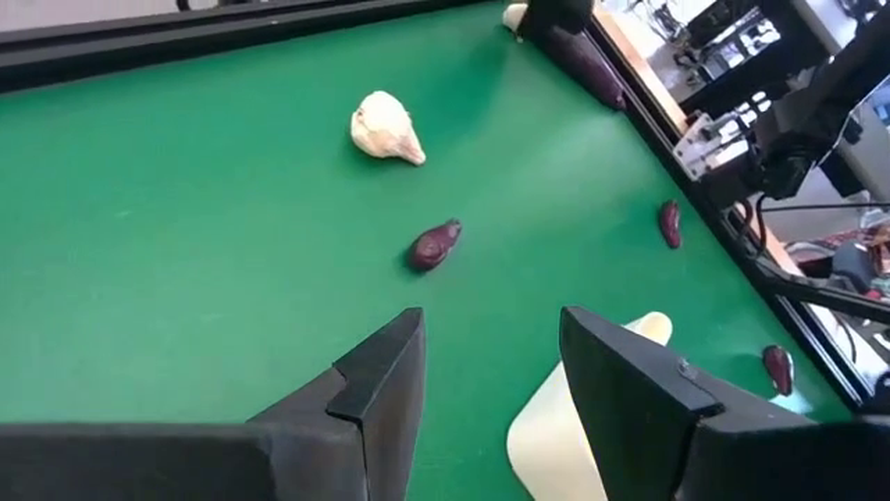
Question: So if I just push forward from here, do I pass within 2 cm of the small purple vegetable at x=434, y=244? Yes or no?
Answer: No

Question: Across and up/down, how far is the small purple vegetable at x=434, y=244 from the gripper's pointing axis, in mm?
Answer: Left by 21 mm / down by 45 mm

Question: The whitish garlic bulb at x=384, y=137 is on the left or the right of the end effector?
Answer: Left

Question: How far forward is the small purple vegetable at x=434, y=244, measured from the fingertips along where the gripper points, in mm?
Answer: Approx. 201 mm

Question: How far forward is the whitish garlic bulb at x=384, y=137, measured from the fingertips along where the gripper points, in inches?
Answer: Approx. 9.2 in

